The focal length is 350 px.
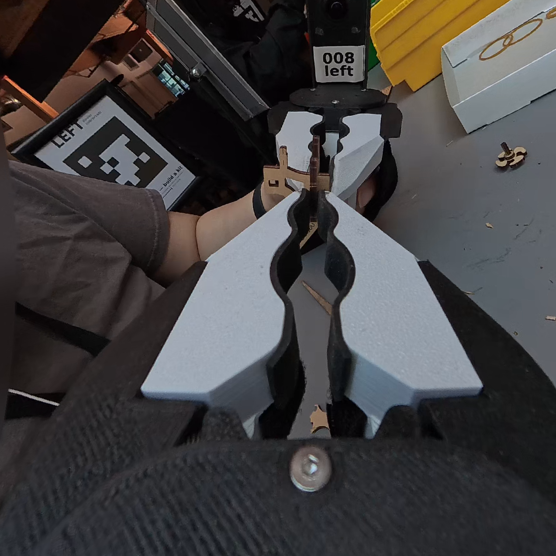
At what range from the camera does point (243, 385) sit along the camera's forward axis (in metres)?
0.07

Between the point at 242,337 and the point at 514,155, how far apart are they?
270 millimetres

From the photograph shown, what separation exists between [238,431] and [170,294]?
39 mm

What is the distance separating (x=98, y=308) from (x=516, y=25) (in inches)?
21.66

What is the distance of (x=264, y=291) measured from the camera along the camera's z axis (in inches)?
3.47

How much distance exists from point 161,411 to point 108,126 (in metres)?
0.88

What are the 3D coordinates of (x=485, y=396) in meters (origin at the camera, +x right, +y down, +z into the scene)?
(0.038, 0.021, 0.064)

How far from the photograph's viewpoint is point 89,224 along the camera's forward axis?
0.39m

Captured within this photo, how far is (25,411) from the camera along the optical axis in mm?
275

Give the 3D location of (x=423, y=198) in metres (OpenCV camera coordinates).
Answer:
(0.133, -0.074, 0.300)

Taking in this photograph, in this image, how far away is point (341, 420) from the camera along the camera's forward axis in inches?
8.77

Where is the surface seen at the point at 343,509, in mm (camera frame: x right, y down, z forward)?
(9, 30, 51)

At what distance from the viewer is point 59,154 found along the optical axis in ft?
2.46

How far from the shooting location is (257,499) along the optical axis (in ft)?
0.17

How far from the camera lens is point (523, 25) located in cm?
34.6

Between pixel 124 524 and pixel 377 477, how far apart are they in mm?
33

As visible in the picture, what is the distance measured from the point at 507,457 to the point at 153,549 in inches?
2.01

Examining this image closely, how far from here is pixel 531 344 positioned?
17.1cm
